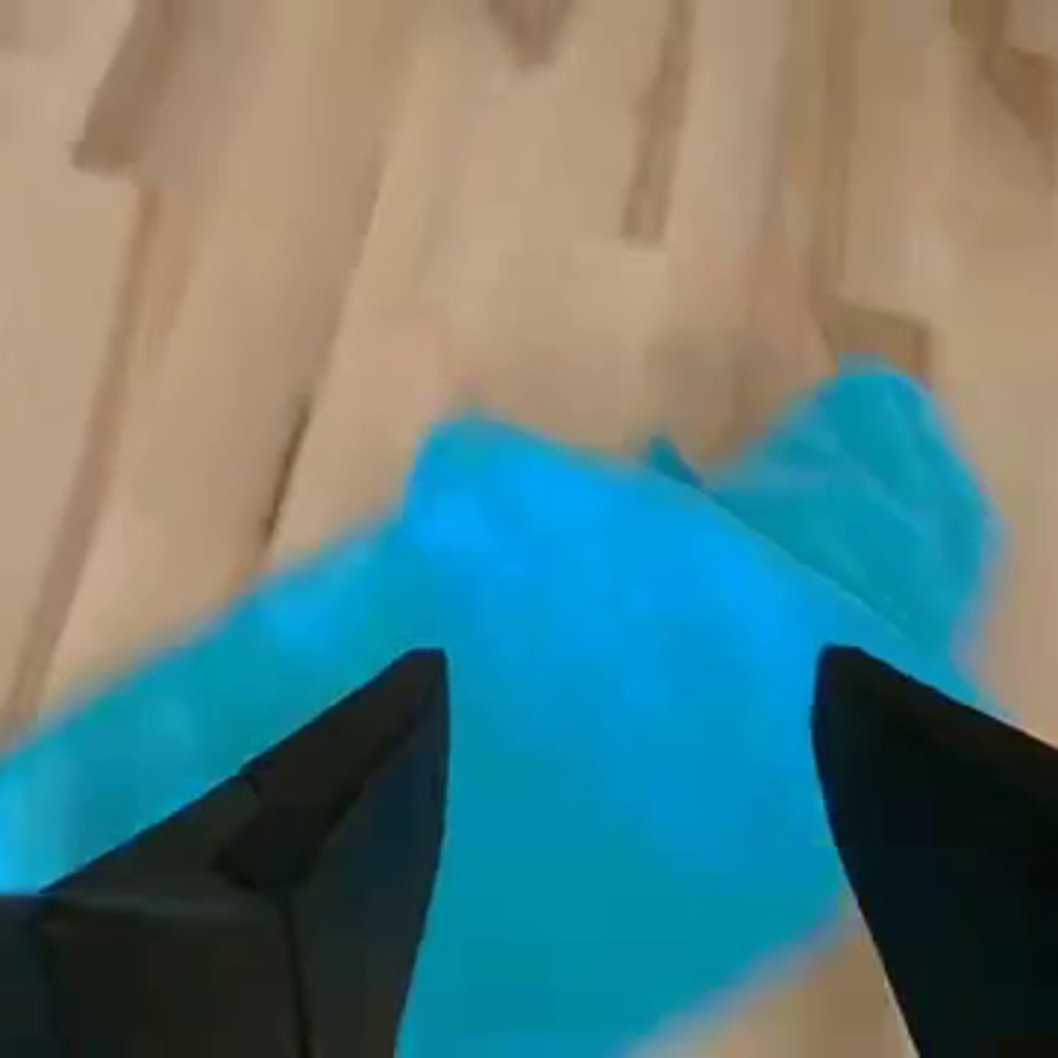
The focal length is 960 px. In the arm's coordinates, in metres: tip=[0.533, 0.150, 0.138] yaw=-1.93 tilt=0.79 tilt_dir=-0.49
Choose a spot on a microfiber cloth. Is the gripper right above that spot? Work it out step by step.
Microfiber cloth: at (627, 794)
Spot straight below the gripper: (535, 828)
Error right in the picture ~ 0.021 m
Error up in the picture ~ 0.008 m
Picture right, in the arm's axes = (cos(yaw), sin(yaw)) = (cos(-1.93), sin(-1.93)) = (-0.352, -0.936)
Picture up, in the arm's axes = (-sin(yaw), cos(yaw)) = (0.936, -0.352)
Move = error right * picture right + error up * picture up = 0.021 * (-0.352, -0.936) + 0.008 * (0.936, -0.352) = (0.000, -0.022) m
Target = tip + move = (0.533, 0.150) + (0.000, -0.022) = (0.533, 0.128) m
Distance to move = sqrt(0.000**2 + (-0.022)**2) = 0.022 m
Lined up (within 0.02 m)? 0.022 >= 0.02, so no
